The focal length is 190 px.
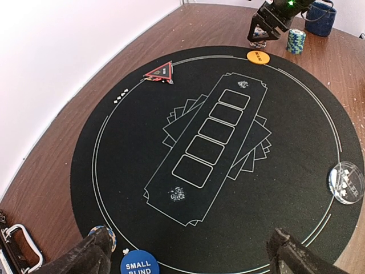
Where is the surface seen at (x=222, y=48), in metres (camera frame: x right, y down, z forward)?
(0.078, -0.216, 0.399)

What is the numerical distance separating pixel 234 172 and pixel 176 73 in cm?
23.4

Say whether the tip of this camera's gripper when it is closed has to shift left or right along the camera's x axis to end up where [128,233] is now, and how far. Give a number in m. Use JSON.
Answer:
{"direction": "left", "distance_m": 0.075}

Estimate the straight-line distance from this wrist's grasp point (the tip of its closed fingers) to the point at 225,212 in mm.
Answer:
131

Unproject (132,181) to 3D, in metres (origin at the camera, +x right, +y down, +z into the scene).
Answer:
(-0.075, 0.053, 0.252)

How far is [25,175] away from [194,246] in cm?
35.7

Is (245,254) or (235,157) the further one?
(235,157)

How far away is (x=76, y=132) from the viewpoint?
32.5cm

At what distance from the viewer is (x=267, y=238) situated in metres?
0.19

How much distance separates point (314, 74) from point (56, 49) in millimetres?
555

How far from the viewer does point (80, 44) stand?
1.225ft

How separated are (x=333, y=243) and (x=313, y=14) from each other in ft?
1.80

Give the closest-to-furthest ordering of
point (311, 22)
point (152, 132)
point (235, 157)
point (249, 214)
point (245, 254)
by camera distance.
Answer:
point (245, 254)
point (249, 214)
point (235, 157)
point (152, 132)
point (311, 22)

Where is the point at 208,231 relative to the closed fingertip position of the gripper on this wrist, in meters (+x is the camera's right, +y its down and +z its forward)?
(0.023, 0.049, 0.111)

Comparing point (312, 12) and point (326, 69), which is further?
point (312, 12)

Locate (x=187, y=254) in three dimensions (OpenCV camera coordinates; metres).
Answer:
(0.000, 0.125, 0.192)

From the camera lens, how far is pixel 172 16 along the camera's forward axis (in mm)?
568

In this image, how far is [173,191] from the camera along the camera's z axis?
0.24 m

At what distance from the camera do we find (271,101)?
0.964 feet

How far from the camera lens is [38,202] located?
0.26 m

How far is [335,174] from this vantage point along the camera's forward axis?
20.7 centimetres

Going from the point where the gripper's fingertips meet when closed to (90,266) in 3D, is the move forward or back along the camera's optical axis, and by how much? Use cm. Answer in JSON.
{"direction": "back", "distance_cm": 2.3}

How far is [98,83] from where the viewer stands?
402 millimetres

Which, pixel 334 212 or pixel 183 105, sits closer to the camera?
pixel 334 212

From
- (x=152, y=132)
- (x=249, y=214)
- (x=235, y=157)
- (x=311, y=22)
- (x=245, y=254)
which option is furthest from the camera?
(x=311, y=22)

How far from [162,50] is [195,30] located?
0.415 ft

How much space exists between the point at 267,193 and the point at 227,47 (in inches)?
13.07
